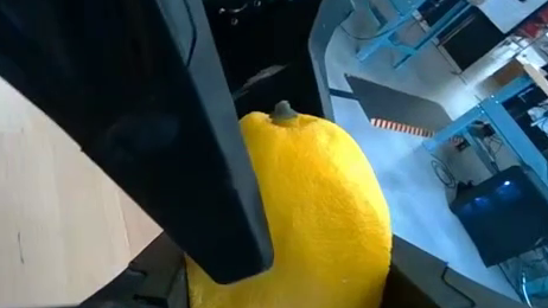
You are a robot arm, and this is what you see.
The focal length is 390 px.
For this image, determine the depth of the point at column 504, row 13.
about 12.6 feet

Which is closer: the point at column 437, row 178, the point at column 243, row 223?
the point at column 243, row 223

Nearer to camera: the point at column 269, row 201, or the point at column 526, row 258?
the point at column 269, row 201

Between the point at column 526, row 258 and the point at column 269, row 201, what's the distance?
about 10.6 feet

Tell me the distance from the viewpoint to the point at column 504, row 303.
about 0.2 feet

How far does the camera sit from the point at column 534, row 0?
about 12.1 feet

